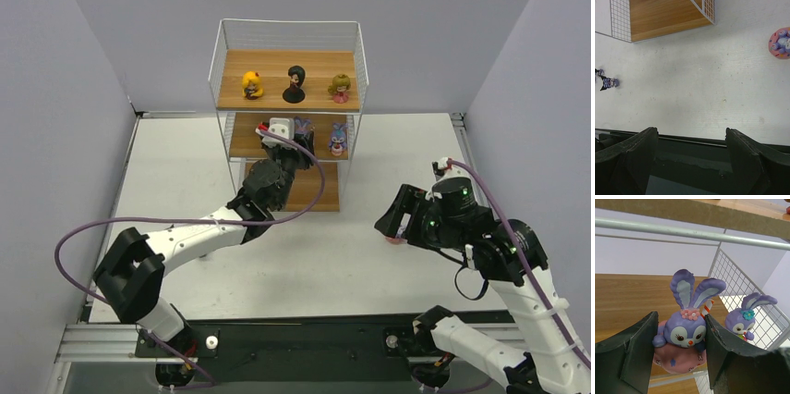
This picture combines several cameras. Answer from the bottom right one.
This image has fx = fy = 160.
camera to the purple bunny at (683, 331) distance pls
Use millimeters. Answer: 116
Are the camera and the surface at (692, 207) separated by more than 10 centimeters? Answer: no
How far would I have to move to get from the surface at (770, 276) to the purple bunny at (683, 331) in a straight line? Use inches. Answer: 30.3
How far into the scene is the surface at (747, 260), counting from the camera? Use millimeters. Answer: 652
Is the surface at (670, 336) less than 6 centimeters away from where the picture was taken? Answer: no
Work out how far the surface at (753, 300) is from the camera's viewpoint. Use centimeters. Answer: 16.8
